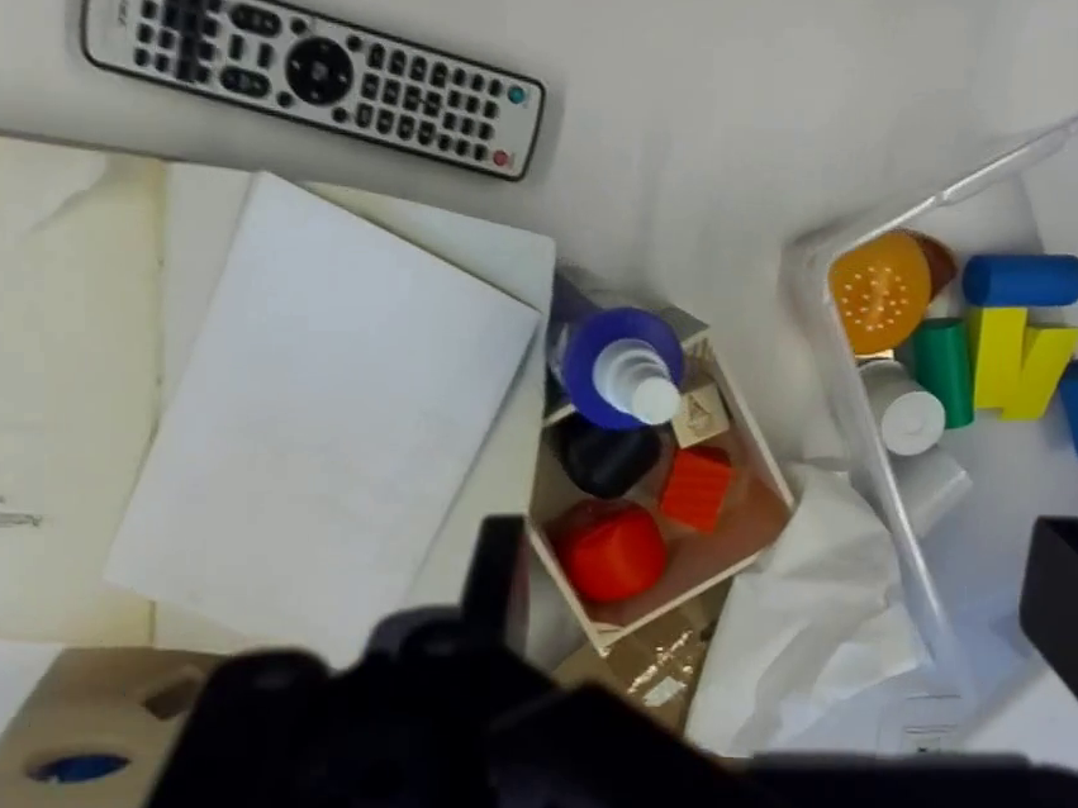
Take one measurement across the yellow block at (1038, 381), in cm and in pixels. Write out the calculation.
Actual size ≈ 6.1 cm
Opposite edges: (1028, 420), (1054, 326)
Size in the image = √((1054 − 1028)² + (420 − 326)²) = 98 px
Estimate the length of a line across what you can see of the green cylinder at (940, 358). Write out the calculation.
Actual size ≈ 6.6 cm
Opposite edges: (935, 319), (950, 429)
Size in the image = √((950 − 935)² + (429 − 319)²) = 111 px
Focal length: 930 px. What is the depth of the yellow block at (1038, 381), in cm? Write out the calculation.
Depth = focal length × actual size ÷ size in the image = 930 × 6.1 ÷ 98 = 57.9 cm
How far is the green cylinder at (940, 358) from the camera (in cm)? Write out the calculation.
Depth = focal length × actual size ÷ size in the image = 930 × 6.6 ÷ 111 = 55.3 cm
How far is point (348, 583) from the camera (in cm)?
46.8
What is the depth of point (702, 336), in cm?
46.3
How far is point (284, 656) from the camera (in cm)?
10.9
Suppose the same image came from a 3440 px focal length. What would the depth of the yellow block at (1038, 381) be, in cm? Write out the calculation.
Depth = focal length × actual size ÷ size in the image = 3440 × 6.1 ÷ 98 = 214.1 cm
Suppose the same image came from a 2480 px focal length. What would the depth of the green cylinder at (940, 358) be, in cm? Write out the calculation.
Depth = focal length × actual size ÷ size in the image = 2480 × 6.6 ÷ 111 = 147.5 cm
